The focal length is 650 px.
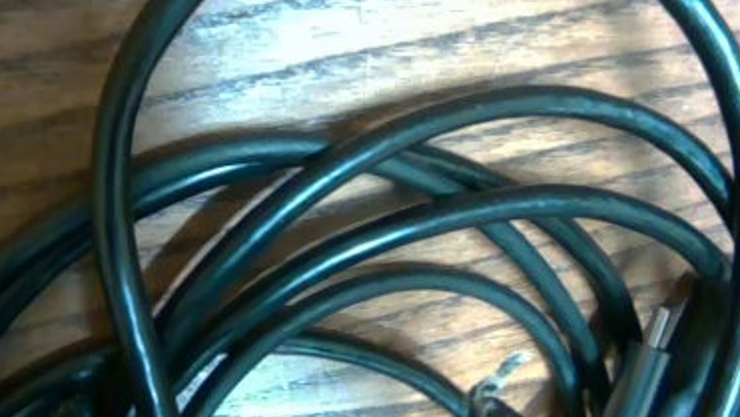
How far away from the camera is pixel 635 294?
133 mm

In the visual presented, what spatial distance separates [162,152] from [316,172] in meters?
0.02

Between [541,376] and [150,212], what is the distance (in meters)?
0.08

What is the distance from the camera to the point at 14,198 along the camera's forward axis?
7.9cm

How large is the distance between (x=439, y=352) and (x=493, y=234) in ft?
0.08

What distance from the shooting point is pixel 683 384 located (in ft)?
0.40

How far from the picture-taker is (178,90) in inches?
3.30

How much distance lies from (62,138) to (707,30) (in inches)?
3.73

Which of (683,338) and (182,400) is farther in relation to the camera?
(683,338)

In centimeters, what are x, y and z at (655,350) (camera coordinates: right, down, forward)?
(5.0, 2.5, 12.3)

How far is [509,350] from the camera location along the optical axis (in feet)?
0.41

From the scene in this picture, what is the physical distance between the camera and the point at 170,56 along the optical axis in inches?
3.23

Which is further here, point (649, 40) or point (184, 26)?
point (649, 40)

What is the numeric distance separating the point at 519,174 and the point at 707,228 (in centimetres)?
4.8

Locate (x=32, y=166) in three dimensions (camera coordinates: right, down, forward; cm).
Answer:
(-4.4, -0.5, 7.9)

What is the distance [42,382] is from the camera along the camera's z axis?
3.39 inches

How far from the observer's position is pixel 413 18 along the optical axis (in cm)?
9.5

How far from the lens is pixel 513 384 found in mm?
127

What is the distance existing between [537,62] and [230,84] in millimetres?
50

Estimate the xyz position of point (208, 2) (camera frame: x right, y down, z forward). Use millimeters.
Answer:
(-21, -27, 82)

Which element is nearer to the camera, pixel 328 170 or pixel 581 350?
pixel 328 170
